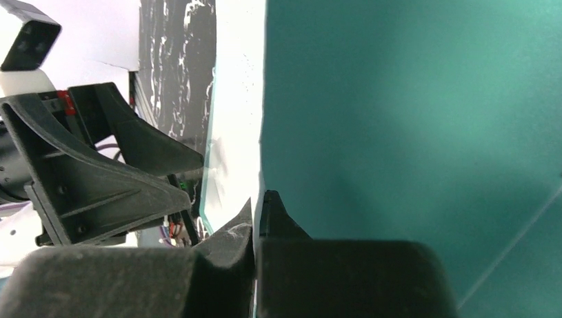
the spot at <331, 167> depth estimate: 14.8 centimeters
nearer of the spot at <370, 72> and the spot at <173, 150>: the spot at <370, 72>
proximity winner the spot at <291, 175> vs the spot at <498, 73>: the spot at <498, 73>
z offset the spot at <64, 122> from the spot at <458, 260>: 13.2 centimeters
